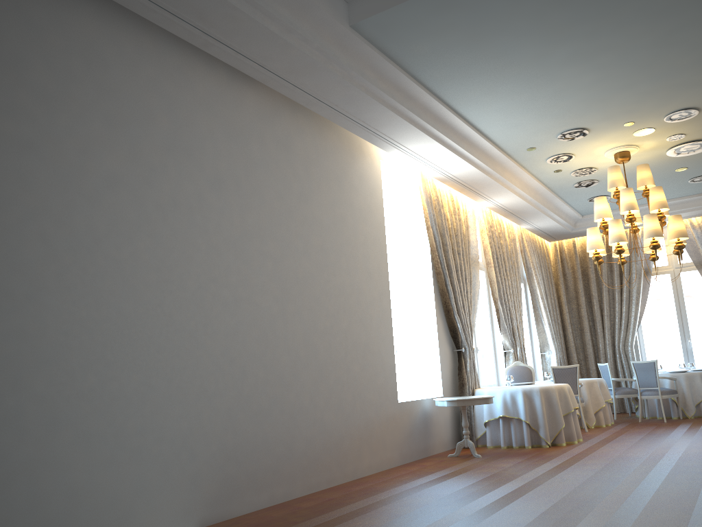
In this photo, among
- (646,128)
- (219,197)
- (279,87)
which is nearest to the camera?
(219,197)

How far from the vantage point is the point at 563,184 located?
36.2 feet

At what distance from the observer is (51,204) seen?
13.8 feet

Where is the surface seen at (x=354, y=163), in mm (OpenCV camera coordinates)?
(40, -1283, 7821)

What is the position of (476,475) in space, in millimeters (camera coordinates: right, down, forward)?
(1340, 2272, 6509)

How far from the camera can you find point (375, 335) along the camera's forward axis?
7.60 meters

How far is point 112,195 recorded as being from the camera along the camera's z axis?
4647mm

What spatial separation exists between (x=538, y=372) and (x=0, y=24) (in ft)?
39.4

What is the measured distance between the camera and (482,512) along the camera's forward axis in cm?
481

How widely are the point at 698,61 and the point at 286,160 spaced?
470 centimetres

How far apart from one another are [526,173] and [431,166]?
2168mm

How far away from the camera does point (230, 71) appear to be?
6037 millimetres

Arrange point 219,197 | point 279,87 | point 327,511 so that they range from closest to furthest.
point 327,511 < point 219,197 < point 279,87

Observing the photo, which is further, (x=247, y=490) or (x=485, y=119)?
(x=485, y=119)

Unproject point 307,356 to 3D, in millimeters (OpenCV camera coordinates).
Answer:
(-457, 975, 6379)

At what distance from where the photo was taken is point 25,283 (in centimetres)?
397

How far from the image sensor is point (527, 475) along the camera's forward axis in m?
6.31

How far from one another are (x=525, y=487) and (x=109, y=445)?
12.2 ft

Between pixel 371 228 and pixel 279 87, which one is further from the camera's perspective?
pixel 371 228

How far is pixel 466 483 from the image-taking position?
610 centimetres

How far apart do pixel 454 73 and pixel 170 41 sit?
9.93 feet

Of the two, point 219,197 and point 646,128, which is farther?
point 646,128

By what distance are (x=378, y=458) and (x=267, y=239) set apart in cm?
303
